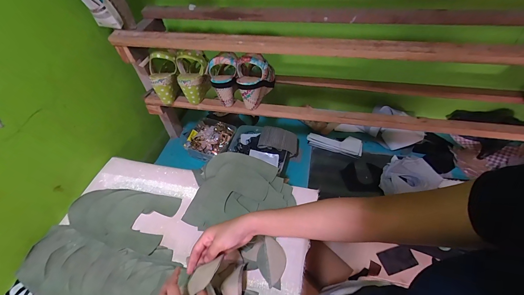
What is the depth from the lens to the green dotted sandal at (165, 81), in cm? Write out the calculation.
Opposite edges: (161, 49), (166, 105)
True size across the line of sight: about 15.9 cm
Size in the image = sqrt((166 - 161)^2 + (105 - 49)^2) = 56 px
Focal length: about 240 px
Distance = focal length * true size / size in the image = 240 * 15.9 / 56 = 68.1 cm
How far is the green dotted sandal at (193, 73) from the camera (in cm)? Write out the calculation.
Opposite edges: (189, 49), (196, 105)
True size across the line of sight: about 15.7 cm
Size in the image = sqrt((196 - 189)^2 + (105 - 49)^2) = 56 px
Distance = focal length * true size / size in the image = 240 * 15.7 / 56 = 67.3 cm
